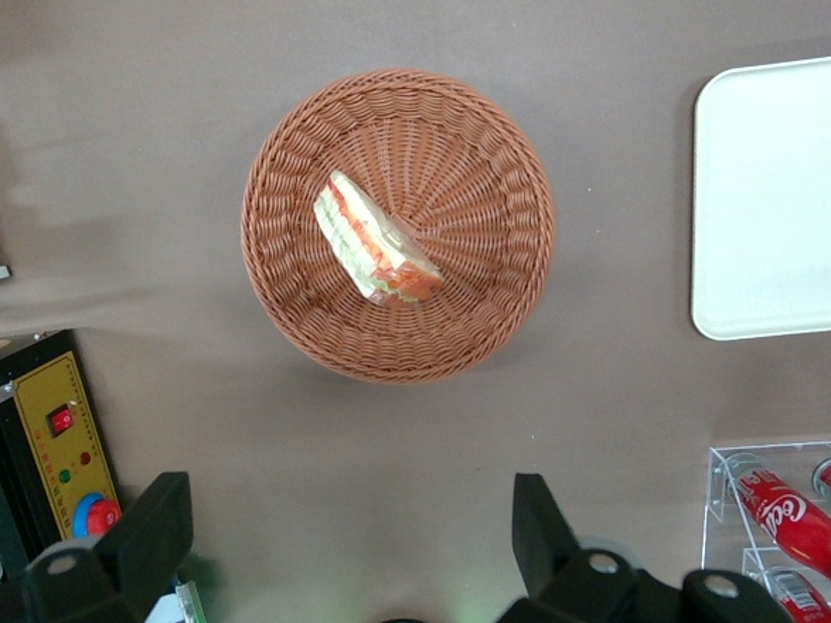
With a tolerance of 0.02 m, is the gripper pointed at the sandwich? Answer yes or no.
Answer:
No.
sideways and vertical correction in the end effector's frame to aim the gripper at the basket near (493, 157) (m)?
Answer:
0.106 m to the right, 0.132 m up.
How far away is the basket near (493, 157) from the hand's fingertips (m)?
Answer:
0.422 m.
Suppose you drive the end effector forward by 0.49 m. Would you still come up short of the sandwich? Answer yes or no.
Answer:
No.
